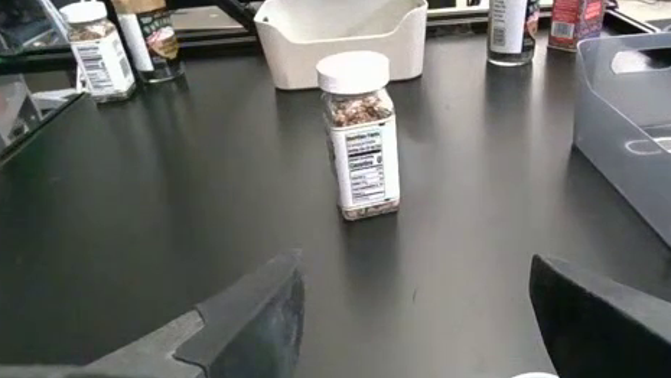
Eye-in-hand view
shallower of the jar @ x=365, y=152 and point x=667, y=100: jar @ x=365, y=152
